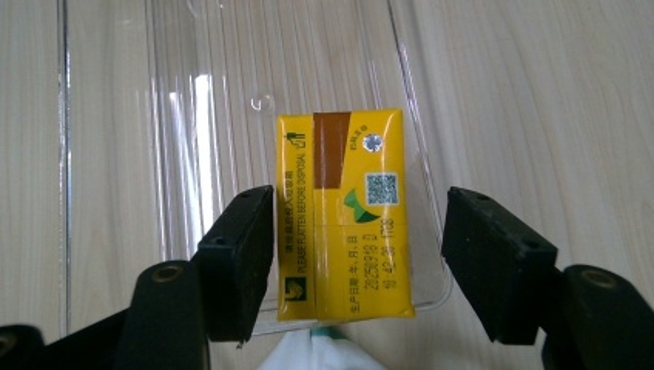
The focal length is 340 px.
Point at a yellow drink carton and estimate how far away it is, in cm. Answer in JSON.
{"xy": [343, 215], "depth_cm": 9.8}
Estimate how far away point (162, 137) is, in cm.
22.4
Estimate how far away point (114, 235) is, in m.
0.215
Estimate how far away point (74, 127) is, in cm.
22.7
